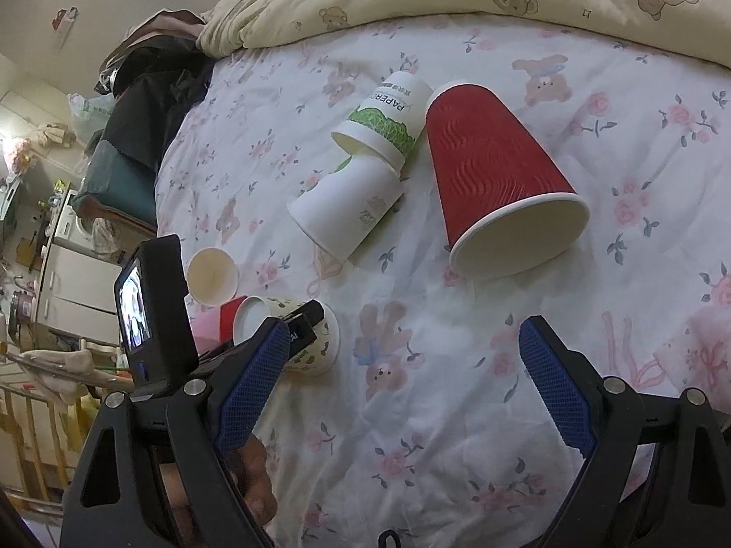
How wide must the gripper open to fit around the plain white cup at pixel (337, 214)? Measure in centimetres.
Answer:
5.5 centimetres
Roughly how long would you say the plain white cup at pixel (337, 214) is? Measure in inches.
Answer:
3.2 inches
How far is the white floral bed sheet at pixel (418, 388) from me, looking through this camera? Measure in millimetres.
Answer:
206 millimetres
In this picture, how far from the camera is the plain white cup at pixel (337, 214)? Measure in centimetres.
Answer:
23.6 centimetres
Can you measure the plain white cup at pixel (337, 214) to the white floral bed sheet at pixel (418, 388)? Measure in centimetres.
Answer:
13.9 centimetres
